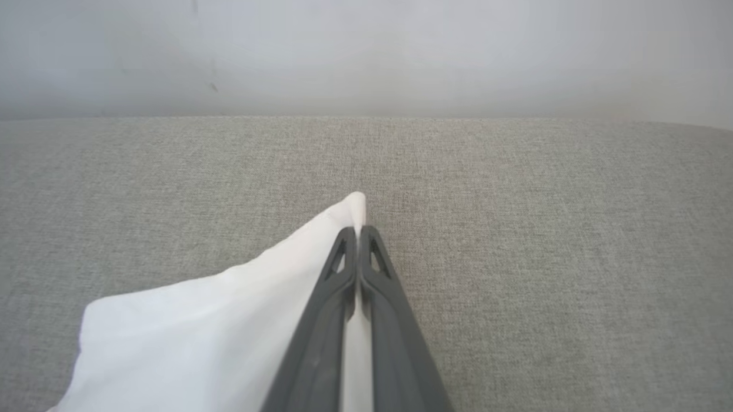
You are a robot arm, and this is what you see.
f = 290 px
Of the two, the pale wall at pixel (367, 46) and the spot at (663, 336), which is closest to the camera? the spot at (663, 336)
